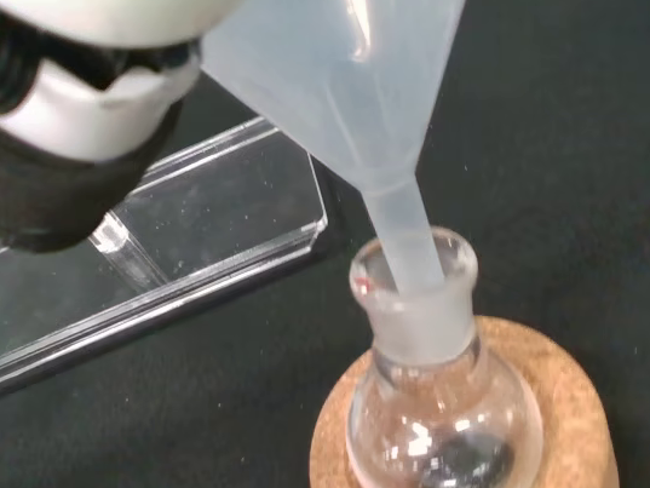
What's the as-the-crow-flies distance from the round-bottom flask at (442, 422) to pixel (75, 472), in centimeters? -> About 15.9 cm
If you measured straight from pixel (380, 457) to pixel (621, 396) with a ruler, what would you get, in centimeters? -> About 7.9 cm
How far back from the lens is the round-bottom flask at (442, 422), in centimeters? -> About 17.0 cm
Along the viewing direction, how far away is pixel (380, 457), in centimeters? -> About 17.8 cm
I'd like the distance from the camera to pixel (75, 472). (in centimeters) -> About 26.9 cm
